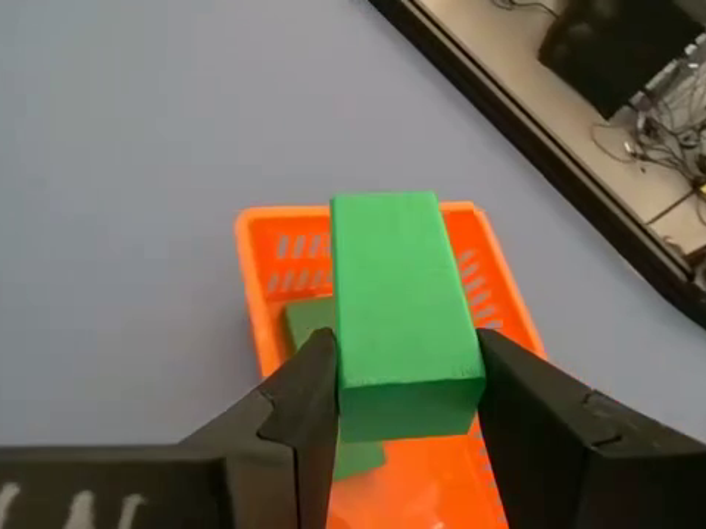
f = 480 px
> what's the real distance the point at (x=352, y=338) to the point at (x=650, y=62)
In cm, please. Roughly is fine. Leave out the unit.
241
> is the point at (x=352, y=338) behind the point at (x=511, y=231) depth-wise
nope
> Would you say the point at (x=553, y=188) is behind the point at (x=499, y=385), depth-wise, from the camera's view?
yep
